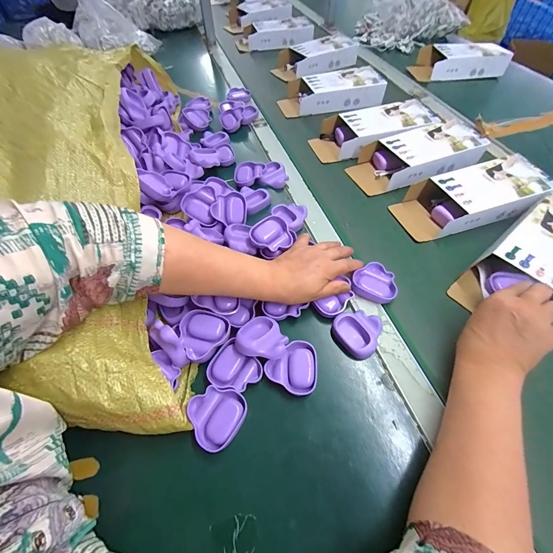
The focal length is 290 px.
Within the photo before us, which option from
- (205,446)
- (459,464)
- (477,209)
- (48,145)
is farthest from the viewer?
(477,209)

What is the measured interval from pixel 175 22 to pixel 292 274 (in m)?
1.135

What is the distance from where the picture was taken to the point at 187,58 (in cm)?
97.5

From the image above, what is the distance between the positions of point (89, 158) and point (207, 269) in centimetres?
24.7

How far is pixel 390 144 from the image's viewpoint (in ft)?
1.767

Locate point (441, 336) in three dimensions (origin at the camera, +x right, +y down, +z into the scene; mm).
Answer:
(222, 80, 385)

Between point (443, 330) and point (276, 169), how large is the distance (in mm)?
399

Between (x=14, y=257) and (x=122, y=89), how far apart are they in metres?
0.459

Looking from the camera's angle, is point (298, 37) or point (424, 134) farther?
point (298, 37)

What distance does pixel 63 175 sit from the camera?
1.225ft

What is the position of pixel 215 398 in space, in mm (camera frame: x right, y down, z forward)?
(-72, 143, 336)

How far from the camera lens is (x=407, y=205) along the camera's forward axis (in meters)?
0.514

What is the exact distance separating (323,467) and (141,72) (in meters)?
0.816

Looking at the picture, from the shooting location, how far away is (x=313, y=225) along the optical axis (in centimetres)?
49.6

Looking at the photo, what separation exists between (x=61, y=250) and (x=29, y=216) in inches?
1.49

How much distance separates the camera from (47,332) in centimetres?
26.6

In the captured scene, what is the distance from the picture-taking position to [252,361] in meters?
0.358

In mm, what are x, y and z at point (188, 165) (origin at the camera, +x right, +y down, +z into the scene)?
(-168, -211, 546)

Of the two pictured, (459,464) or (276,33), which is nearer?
(459,464)

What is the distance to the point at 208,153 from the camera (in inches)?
22.38

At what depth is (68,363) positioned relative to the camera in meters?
0.275

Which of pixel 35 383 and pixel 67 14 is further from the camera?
pixel 67 14

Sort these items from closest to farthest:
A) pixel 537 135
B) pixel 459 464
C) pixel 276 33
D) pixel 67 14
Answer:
pixel 459 464 < pixel 537 135 < pixel 276 33 < pixel 67 14
